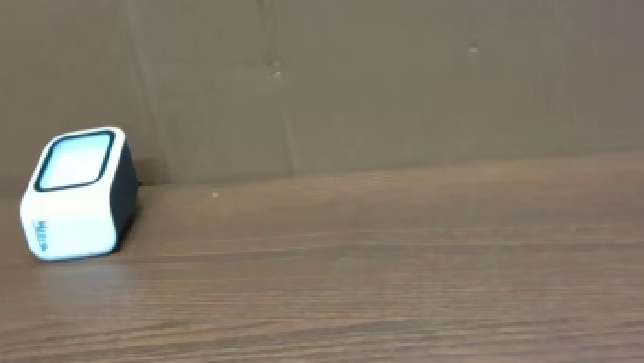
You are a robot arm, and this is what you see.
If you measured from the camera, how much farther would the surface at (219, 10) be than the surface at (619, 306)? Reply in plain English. It's 8.4 inches farther away.
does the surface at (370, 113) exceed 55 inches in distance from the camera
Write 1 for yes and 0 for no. 0
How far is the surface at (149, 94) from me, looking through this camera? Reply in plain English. Around 25.9 inches.
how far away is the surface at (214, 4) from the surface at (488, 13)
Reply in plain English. approx 10.4 inches
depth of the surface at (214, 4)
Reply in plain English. 23.7 inches or so.
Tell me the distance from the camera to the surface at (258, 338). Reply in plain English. The surface at (258, 338) sits about 16.1 inches away.
